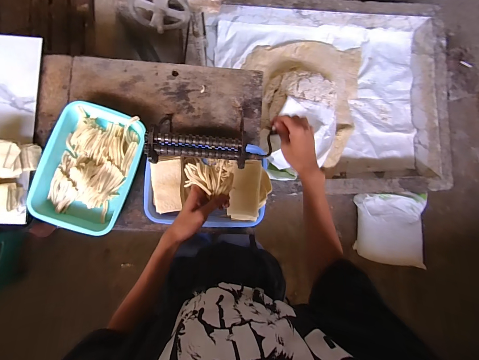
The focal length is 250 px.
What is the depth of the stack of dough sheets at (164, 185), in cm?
62.7
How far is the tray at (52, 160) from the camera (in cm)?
64.4
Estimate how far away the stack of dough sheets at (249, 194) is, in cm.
63.7
